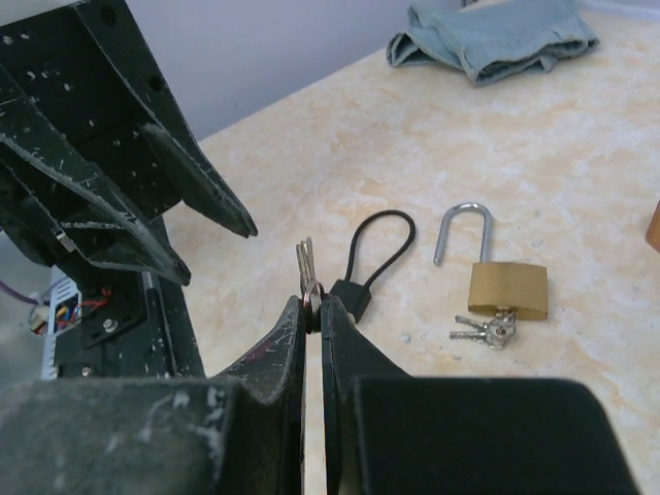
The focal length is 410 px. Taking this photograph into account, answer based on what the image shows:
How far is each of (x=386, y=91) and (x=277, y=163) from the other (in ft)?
0.675

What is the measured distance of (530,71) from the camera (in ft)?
1.761

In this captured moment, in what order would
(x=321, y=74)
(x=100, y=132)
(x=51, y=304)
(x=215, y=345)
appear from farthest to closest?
(x=321, y=74)
(x=51, y=304)
(x=215, y=345)
(x=100, y=132)

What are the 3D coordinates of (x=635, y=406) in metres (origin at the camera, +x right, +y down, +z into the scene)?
(0.193, 0.098, 0.252)

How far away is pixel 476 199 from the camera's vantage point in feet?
1.344

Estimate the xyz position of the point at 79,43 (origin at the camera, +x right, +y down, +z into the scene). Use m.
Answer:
(-0.109, -0.090, 0.174)

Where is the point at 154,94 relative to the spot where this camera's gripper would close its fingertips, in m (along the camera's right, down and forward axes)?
(-0.075, -0.090, 0.031)

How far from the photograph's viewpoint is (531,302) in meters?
0.301

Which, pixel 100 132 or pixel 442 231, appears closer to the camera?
pixel 100 132

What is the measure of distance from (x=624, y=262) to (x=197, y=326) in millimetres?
381

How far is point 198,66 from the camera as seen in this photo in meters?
0.672

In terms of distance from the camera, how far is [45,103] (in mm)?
170

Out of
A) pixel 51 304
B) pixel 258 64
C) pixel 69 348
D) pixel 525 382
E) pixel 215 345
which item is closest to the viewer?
pixel 525 382

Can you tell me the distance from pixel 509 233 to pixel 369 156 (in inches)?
8.27

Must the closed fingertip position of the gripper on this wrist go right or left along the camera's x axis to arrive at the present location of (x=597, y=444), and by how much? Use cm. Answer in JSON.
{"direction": "right", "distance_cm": 2.5}

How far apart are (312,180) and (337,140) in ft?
0.281

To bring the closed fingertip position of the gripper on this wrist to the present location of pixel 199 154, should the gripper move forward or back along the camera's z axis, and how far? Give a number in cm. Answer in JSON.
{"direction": "forward", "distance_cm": 2.9}

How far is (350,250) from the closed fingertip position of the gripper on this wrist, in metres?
0.265

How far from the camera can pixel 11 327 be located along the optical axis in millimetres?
473

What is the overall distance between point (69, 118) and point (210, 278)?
0.278m

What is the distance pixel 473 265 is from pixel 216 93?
1.866ft

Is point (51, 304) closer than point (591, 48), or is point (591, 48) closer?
point (51, 304)

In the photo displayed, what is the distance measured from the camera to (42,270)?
0.541m

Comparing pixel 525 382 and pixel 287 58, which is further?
pixel 287 58

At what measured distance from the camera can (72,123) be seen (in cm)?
17.9

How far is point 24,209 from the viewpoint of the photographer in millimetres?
361

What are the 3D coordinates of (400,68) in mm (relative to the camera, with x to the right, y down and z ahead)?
(114, -294, 649)
